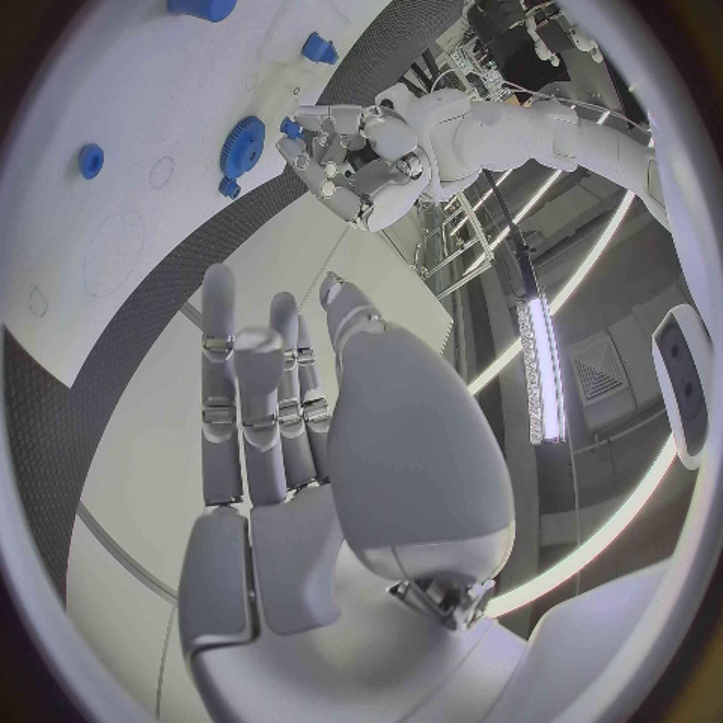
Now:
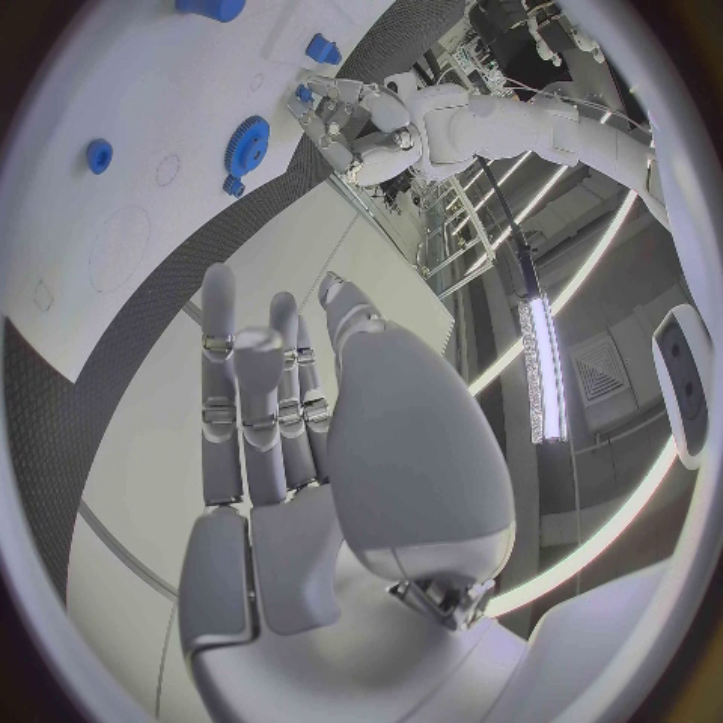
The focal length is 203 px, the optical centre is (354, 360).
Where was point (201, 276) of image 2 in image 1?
[198, 277]
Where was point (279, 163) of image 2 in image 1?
[275, 164]
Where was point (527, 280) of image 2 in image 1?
[526, 280]
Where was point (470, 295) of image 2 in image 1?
[469, 296]
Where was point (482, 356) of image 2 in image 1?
[481, 355]
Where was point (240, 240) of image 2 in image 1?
[237, 241]
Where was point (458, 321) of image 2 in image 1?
[457, 321]
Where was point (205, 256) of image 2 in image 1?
[201, 258]
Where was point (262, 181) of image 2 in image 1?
[259, 182]
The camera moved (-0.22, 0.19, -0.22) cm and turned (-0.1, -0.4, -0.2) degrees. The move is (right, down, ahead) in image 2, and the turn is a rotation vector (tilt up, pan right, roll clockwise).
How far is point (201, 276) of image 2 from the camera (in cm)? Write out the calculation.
Match in image 1: (198, 277)
Lens distortion: too large to triangulate
Depth by eye ≈ 27.2 cm
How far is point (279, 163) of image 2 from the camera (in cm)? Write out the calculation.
Match in image 1: (275, 164)
Lens distortion: too large to triangulate
Depth by eye ≈ 25.9 cm
